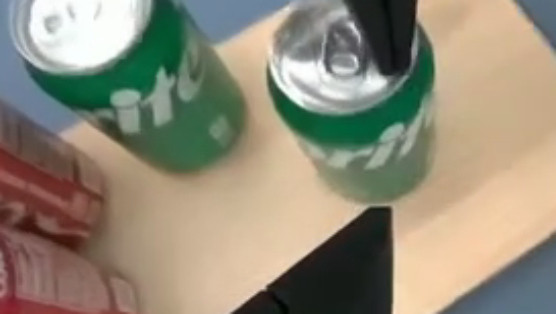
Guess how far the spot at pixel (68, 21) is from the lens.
26.8 cm
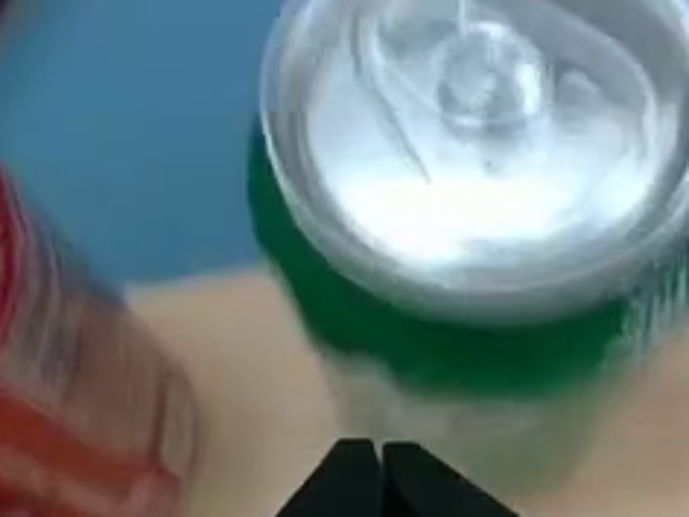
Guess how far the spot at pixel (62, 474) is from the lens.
14.9 cm
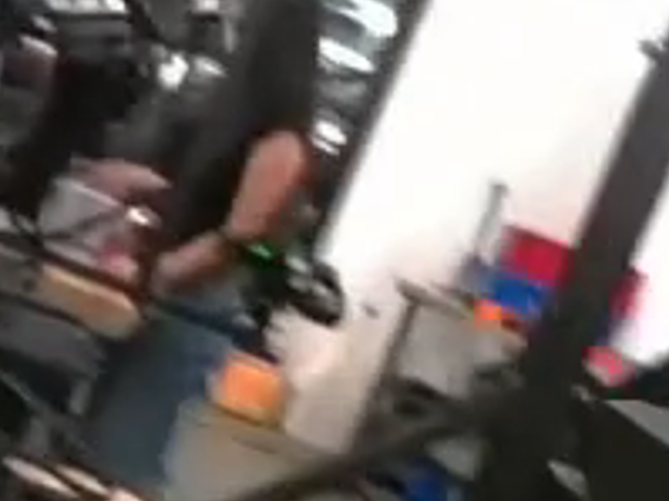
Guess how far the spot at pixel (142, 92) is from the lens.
76.9 cm
